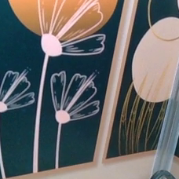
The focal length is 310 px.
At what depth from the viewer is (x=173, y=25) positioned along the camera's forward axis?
0.85m

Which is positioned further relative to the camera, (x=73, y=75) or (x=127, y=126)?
(x=127, y=126)

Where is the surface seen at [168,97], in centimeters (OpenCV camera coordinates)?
(24.4, 2.6, 93.6)

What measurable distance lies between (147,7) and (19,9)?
0.33 meters

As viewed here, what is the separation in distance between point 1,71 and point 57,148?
0.23 meters

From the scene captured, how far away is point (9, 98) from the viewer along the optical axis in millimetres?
651

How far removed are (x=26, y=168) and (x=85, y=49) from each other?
29.6 cm

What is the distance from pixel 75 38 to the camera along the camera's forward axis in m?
0.69

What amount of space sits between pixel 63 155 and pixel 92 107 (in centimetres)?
13.5

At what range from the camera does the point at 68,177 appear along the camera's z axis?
0.80 m

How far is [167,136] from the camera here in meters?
0.96

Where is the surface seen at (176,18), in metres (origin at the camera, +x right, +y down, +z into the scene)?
(0.244, -0.201, 0.850)

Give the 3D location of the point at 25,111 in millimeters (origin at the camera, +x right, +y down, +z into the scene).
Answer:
(-131, 45, 678)

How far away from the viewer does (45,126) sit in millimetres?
718

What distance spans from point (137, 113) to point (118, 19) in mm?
282

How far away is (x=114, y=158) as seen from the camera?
879 mm

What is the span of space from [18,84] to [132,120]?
356 millimetres

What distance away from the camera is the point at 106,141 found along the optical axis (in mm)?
841

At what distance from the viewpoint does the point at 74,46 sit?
69.6cm
